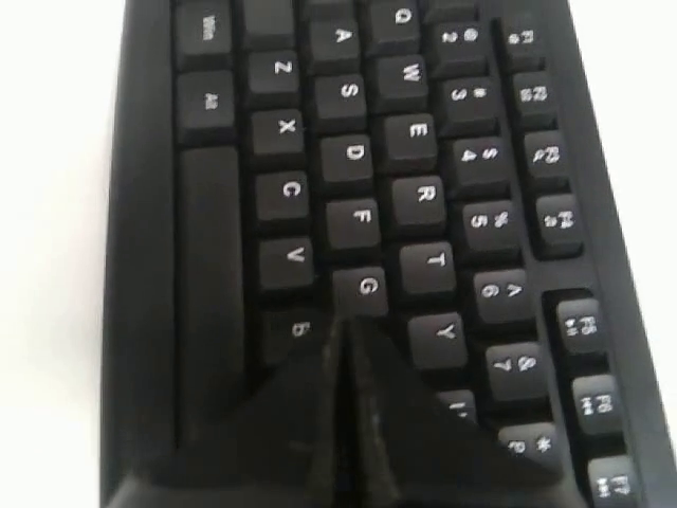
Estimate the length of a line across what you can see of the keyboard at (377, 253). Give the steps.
Actual span: about 14.5 cm
Endpoints: (108, 253), (624, 253)
Span in the image = 624 - 108 = 516 px
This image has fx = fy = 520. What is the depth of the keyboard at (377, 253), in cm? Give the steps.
Distance from the camera = focal length * actual span / span in the image = 520 * 14.5 / 516 = 14.6 cm
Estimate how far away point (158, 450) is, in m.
0.132
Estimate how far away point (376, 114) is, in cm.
15.7
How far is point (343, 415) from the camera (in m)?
0.102
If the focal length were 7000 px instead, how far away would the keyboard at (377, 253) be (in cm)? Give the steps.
Distance from the camera = focal length * actual span / span in the image = 7000 * 14.5 / 516 = 196.7 cm
